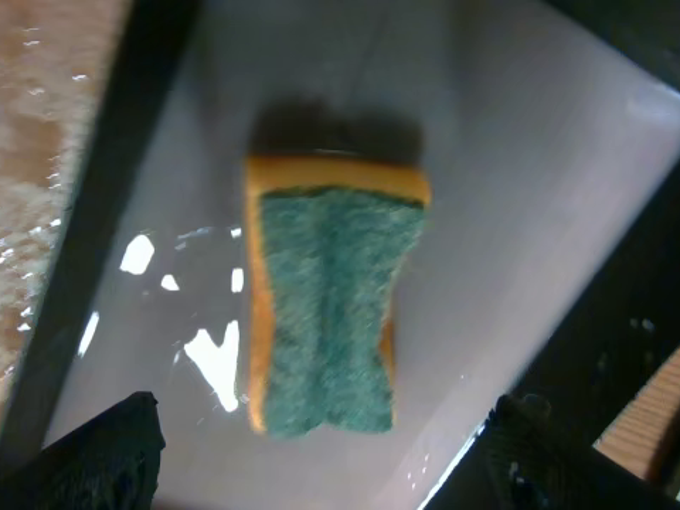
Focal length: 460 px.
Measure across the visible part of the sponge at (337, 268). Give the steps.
Actual span ≈ 9.1 cm
Opposite edges: (337, 157), (337, 427)
Span in the image = 427 - 157 = 270 px
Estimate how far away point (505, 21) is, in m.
0.14
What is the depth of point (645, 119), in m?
0.16
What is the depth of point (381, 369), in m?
0.15
